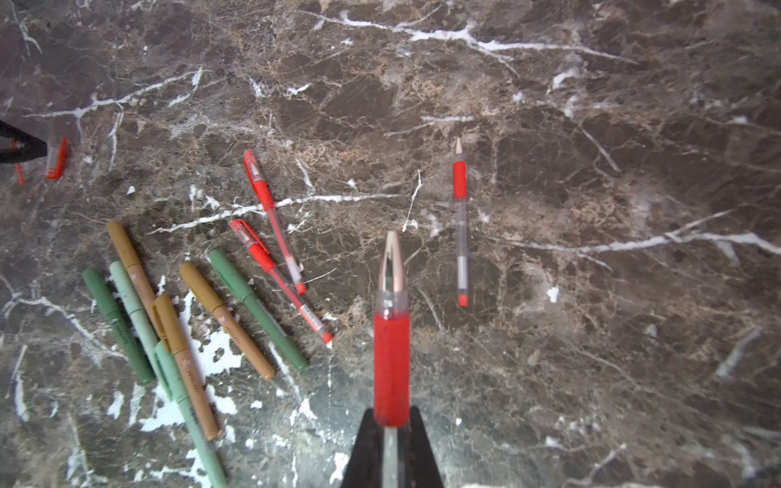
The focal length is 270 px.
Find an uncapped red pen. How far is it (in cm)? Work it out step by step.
Pixel: (460, 219)
Endpoints: (458, 138), (463, 306)
Span in the image = sqrt((463 - 458)**2 + (306 - 138)**2) = 168 px
Real span ~ 13.5 cm
Distance from the camera = focal length * real span / span in the image = 270 * 13.5 / 168 = 21.7 cm
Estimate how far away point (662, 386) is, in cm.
19.4
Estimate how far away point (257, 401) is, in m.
0.249
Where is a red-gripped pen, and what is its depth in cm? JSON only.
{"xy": [391, 339], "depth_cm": 8.5}
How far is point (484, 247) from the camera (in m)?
0.230
